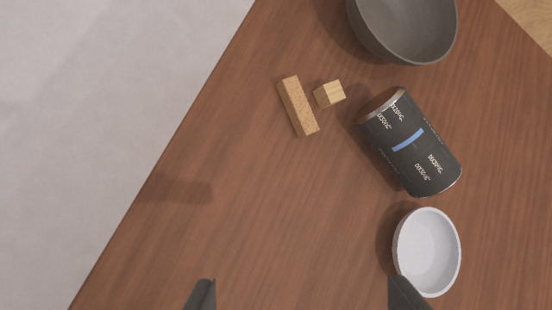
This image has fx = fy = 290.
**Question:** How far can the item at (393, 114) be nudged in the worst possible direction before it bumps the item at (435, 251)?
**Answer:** 1.2 cm.

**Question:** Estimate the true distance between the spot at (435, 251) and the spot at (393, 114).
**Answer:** 19.7 cm.

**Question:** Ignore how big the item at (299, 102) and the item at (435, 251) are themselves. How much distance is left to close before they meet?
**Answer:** 14.4 cm.

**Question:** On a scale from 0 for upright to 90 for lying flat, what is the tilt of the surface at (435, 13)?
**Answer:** 28 degrees.

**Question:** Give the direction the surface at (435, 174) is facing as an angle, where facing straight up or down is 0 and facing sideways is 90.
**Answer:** 35 degrees.

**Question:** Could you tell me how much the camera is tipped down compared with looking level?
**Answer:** 66 degrees.

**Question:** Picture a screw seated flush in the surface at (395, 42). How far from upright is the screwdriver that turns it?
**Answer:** 9 degrees.

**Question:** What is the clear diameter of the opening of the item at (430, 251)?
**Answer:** 9.4 cm.

